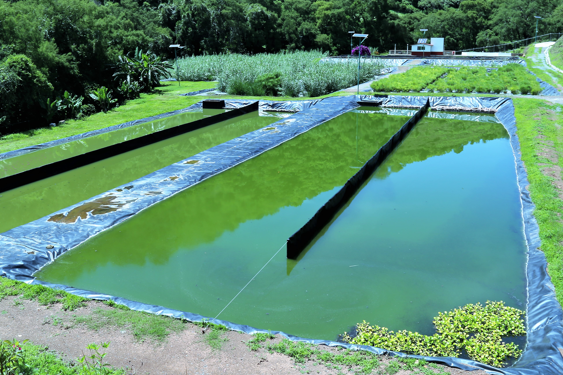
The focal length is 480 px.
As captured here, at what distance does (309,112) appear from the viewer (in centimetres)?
1980

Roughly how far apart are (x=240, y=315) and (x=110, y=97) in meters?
18.7

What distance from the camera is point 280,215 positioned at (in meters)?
9.68

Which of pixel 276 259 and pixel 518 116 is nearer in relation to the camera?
pixel 276 259

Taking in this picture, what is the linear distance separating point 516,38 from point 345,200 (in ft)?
180

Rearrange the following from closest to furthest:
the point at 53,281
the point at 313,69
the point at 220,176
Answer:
the point at 53,281 → the point at 220,176 → the point at 313,69

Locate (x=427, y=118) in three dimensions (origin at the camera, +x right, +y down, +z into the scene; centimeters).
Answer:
(592, -283, 1982)

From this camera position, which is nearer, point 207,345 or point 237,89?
point 207,345

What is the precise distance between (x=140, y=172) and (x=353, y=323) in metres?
8.27

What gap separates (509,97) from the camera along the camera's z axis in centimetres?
2038

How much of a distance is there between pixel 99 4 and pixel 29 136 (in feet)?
89.6

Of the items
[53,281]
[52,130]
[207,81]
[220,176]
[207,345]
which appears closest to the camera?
[207,345]

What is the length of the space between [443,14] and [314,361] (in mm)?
58991

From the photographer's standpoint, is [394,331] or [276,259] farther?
[276,259]

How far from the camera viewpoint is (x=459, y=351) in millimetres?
5509

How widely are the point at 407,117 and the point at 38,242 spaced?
15.3 meters

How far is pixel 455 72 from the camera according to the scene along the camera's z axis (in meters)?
28.7

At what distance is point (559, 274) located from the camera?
6431 mm

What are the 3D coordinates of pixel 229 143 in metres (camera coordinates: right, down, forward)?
(-1.60, -1.37, 14.82)

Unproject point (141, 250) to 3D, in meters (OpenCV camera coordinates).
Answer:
(-2.37, 1.07, 8.14)

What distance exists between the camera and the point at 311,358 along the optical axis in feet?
15.9

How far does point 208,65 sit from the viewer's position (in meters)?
30.1

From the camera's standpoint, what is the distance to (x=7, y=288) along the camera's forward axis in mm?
6283
